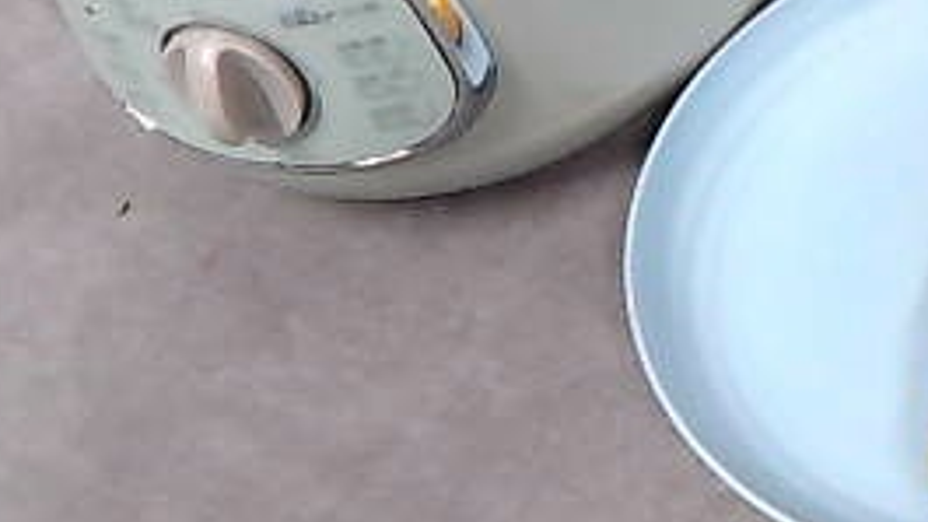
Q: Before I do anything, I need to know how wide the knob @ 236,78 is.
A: About 37 millimeters across.
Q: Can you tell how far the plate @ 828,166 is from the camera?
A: I'd say 441 millimeters.
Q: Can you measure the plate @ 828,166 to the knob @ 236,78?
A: About 164 millimeters apart.
